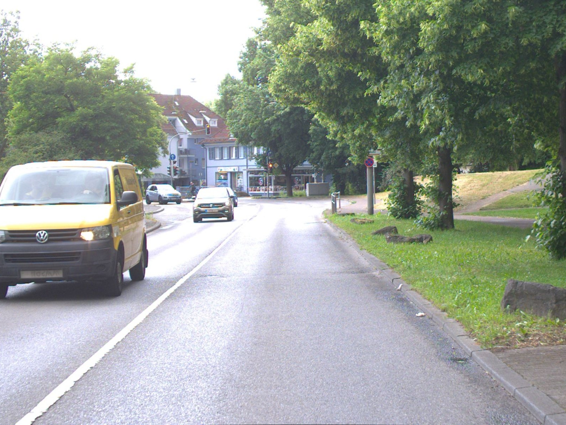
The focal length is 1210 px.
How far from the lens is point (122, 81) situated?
5032 centimetres

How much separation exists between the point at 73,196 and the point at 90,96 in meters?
31.6

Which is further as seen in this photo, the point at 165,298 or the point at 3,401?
the point at 165,298

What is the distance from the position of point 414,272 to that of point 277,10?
53.0 feet

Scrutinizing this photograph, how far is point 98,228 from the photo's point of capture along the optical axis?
17.1m

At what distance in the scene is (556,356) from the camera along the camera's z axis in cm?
1036

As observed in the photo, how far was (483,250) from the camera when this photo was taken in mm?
24215

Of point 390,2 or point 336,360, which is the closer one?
point 336,360

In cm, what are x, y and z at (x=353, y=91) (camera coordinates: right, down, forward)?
(178, -301, 3037)

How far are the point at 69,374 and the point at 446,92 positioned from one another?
9.26m

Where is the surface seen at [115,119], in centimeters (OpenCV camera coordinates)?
(-681, -375, 4923)

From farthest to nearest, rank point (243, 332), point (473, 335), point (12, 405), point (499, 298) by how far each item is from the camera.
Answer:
point (499, 298) > point (243, 332) > point (473, 335) > point (12, 405)

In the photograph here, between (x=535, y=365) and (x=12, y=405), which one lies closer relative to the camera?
(x=12, y=405)

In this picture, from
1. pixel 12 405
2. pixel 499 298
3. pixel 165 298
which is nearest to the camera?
pixel 12 405

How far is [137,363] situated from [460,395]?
3.06 m

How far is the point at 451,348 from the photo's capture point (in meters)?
11.5

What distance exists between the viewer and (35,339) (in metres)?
12.4

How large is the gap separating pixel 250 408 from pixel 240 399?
369 mm

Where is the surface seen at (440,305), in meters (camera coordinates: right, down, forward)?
(1.92, 1.13, 14.75)

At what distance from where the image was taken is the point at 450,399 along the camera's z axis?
29.0ft

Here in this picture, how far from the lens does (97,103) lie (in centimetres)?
4921

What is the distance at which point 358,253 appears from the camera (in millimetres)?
27135

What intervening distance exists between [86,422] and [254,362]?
112 inches
